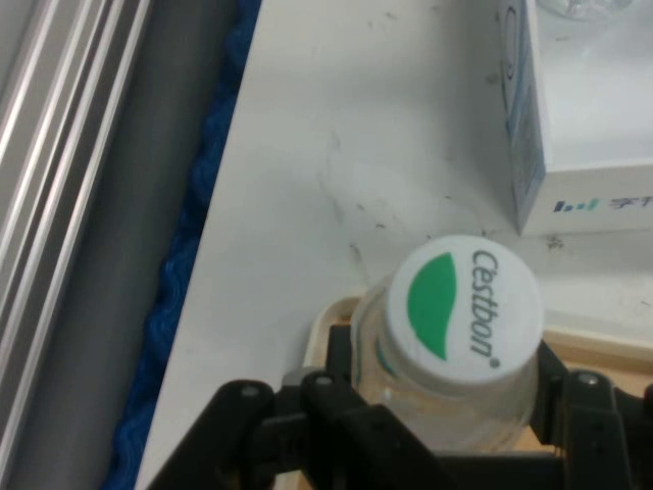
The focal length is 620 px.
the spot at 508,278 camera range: 0.141 m
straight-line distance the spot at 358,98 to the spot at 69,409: 0.346 m
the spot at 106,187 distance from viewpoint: 0.514 m
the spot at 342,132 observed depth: 0.357 m
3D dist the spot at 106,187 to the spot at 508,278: 0.439 m
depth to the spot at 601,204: 0.276 m
